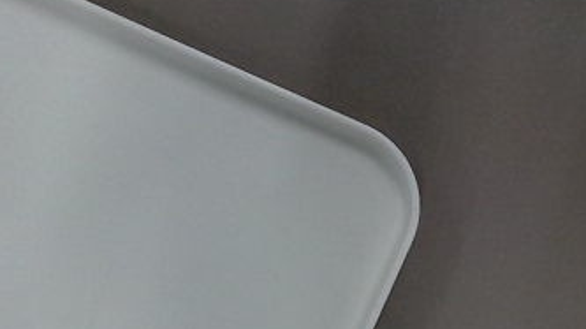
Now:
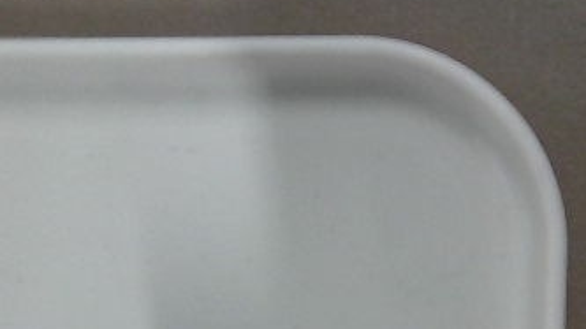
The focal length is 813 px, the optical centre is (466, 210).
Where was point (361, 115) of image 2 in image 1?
[340, 156]
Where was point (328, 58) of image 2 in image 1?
[335, 128]
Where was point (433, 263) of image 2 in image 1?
[347, 231]
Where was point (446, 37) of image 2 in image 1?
[388, 138]
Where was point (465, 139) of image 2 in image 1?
[381, 183]
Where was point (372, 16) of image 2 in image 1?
[360, 117]
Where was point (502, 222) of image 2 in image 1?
[383, 224]
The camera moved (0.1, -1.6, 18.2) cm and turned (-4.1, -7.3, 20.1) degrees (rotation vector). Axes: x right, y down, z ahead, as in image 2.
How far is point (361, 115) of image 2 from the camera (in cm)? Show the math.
In image 1: (340, 156)
Lens distortion: small
Corrected for the turn = (340, 156) rotated by (4.1, 7.3, -20.1) degrees = (421, 128)
Parallax in x = 421 − 361 = 60 px
Pixels from centre = 421 − 466 = -45 px
Depth = (focal length × move right − pixels from centre × move ahead) / parallax = (813 × 0.1 − (-45) × 18.2) / 60 = (81.3 − (-819)) / 60 = 900.3 / 60 = 15.0 cm
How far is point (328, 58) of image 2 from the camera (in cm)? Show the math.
In image 1: (335, 128)
Lens distortion: small
Corrected for the turn = (335, 128) rotated by (4.1, 7.3, -20.1) degrees = (407, 103)
Parallax in x = 407 − 328 = 79 px
Pixels from centre = 407 − 466 = -59 px
Depth = (focal length × move right − pixels from centre × move ahead) / parallax = (813 × 0.1 − (-59) × 18.2) / 79 = (81.3 − (-1073.8)) / 79 = 1155.1 / 79 = 14.6 cm
